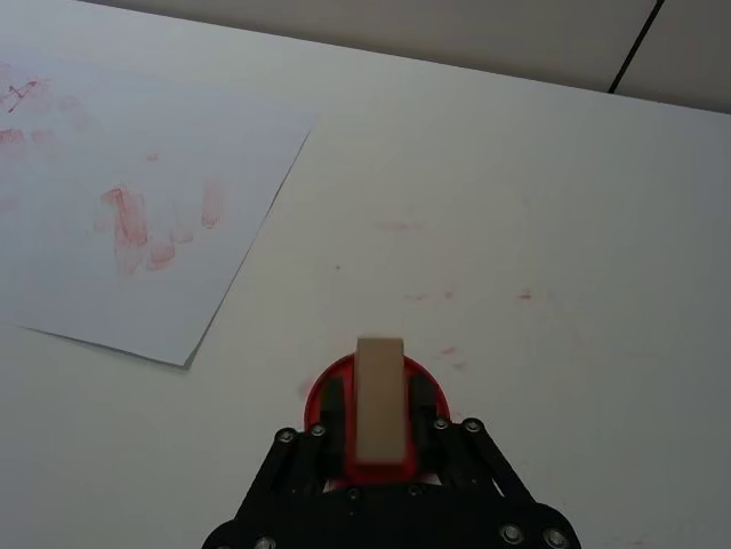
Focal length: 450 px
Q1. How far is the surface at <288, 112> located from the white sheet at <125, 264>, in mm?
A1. Around 153 millimeters.

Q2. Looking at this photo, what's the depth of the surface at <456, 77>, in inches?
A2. Around 14.1 inches.

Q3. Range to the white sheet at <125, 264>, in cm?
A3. Around 25.4 centimeters.

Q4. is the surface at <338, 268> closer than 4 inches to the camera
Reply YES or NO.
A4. NO.

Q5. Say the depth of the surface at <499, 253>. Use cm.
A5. Around 27.2 centimeters.

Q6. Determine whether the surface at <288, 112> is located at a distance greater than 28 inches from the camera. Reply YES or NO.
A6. NO.

